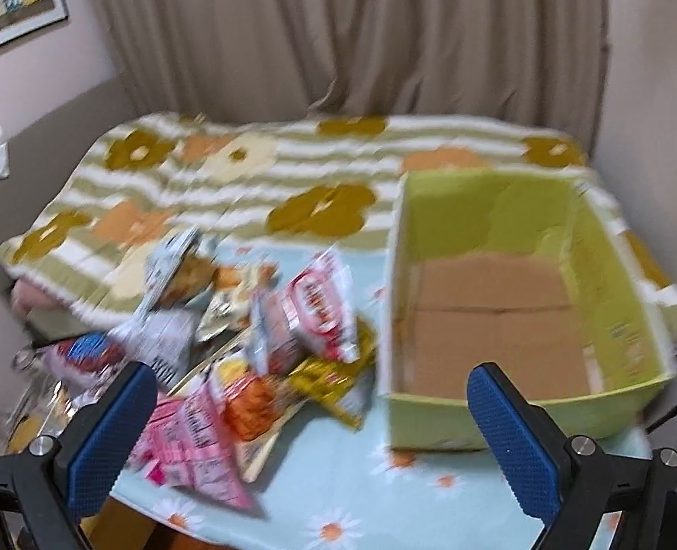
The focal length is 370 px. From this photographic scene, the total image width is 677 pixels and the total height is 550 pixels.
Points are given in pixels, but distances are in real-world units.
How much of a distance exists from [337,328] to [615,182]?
1.31m

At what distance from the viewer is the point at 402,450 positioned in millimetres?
311

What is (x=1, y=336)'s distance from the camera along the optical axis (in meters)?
0.94

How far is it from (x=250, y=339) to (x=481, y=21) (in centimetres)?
138.2

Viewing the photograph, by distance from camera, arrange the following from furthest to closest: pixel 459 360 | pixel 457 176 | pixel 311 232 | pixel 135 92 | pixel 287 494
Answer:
pixel 135 92 → pixel 311 232 → pixel 457 176 → pixel 459 360 → pixel 287 494

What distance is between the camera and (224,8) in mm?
1214

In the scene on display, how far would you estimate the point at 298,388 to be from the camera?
32.2cm

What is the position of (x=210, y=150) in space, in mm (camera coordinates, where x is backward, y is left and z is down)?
(-1303, 492, -480)

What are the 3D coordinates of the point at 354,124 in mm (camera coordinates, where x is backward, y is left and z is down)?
(-1279, -67, -556)

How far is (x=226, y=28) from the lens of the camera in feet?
4.22

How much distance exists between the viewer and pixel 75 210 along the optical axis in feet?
3.19

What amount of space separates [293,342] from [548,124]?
1508 millimetres

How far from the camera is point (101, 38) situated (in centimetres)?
125.5

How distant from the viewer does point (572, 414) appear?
8.88 inches

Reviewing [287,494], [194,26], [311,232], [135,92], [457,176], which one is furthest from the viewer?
[135,92]

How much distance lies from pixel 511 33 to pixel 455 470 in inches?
57.96

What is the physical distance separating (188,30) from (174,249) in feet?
5.00

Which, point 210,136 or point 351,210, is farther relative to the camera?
point 210,136

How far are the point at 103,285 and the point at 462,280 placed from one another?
843 millimetres

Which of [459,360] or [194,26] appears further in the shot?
[194,26]

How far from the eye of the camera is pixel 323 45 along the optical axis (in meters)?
1.18

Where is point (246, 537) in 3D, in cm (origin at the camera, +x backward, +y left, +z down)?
(-25.5, 7.5, 23.3)
